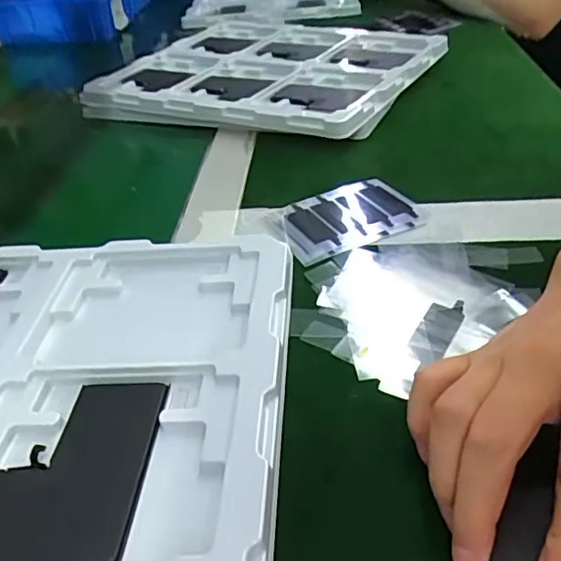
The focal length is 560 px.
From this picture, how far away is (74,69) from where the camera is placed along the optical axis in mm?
862

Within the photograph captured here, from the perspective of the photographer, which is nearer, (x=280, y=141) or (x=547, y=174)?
(x=547, y=174)

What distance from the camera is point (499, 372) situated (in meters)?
0.215

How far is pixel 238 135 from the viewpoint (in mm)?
522

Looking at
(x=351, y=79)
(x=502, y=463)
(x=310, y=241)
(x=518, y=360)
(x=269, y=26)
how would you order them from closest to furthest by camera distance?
(x=502, y=463), (x=518, y=360), (x=310, y=241), (x=351, y=79), (x=269, y=26)

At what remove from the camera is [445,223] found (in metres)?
0.378

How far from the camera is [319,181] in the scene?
0.508 m

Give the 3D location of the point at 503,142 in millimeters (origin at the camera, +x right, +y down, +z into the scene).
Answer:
(185, -114, 463)

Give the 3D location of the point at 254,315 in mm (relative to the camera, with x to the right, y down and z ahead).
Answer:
(-14, 19, 305)

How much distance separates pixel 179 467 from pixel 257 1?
81.1 centimetres

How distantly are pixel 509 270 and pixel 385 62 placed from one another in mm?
329

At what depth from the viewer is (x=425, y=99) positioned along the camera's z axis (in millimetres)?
532

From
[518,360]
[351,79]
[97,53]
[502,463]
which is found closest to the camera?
[502,463]

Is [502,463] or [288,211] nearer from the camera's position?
[502,463]

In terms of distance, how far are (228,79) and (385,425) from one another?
46.3 cm

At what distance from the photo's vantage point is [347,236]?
374 millimetres

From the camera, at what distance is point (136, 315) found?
1.060ft

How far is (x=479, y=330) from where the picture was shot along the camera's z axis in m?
0.296

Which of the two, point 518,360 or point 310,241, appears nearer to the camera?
point 518,360

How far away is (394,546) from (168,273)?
0.203m

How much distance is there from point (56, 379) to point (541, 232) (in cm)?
30.7

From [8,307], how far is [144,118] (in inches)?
12.01

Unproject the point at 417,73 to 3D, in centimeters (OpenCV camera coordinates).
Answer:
(14.2, -21.5, 58.3)
